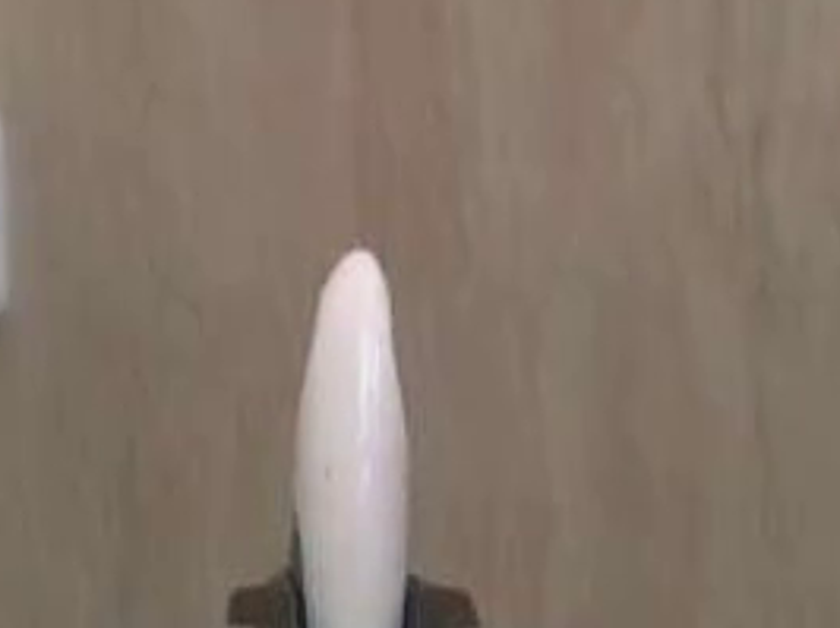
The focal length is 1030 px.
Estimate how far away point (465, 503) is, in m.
0.457
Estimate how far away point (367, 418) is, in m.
0.196
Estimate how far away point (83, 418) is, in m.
0.550
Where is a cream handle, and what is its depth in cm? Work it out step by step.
Position in the image: (348, 474)
Opposite edges: (295, 493), (408, 493)
Apparent size = 408 - 295 = 113 px
Physical size ≈ 2.1 cm
Distance from the camera = focal length × physical size / apparent size = 1030 × 2.1 / 113 = 19.1 cm
